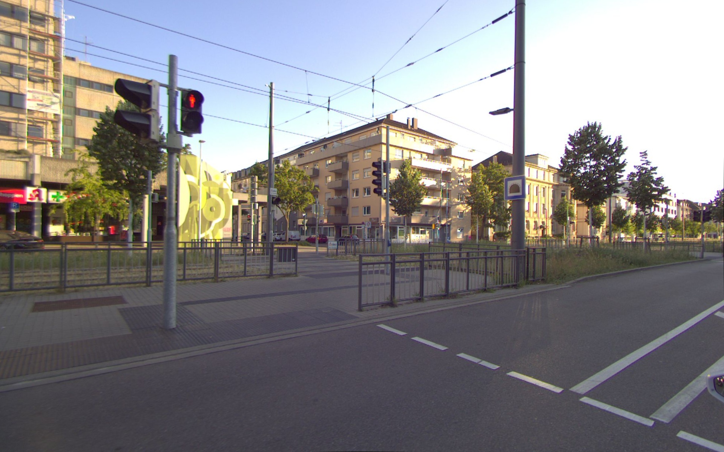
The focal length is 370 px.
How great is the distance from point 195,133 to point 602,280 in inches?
450

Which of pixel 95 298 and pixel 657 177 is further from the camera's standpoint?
pixel 657 177

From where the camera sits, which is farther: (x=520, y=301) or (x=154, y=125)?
(x=520, y=301)

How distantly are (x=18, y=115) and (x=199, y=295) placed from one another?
43783 mm

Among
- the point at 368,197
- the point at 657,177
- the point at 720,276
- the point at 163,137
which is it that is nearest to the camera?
the point at 163,137

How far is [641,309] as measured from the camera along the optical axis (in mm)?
7209

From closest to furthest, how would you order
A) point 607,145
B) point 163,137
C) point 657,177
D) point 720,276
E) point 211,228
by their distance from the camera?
point 163,137 < point 720,276 < point 607,145 < point 657,177 < point 211,228

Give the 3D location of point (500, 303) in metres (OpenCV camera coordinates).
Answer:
(2.71, 1.42, 7.39)

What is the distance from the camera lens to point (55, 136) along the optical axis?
144 feet

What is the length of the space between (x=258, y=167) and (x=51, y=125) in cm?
2177

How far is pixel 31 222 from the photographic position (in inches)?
1277

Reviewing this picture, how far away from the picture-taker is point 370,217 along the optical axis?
54803mm

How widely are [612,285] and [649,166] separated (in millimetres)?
17521

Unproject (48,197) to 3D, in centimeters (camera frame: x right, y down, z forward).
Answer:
(-2471, -236, 2897)

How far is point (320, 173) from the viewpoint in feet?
215

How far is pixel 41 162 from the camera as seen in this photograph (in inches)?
1084

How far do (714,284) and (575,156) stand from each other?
7924 mm

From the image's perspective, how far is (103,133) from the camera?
15447mm

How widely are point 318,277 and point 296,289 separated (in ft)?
6.68

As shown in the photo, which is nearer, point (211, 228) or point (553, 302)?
point (553, 302)

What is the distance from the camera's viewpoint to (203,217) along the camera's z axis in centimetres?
3520

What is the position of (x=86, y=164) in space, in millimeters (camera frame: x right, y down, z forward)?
(-18755, -4141, 25050)

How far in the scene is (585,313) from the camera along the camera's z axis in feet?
22.2
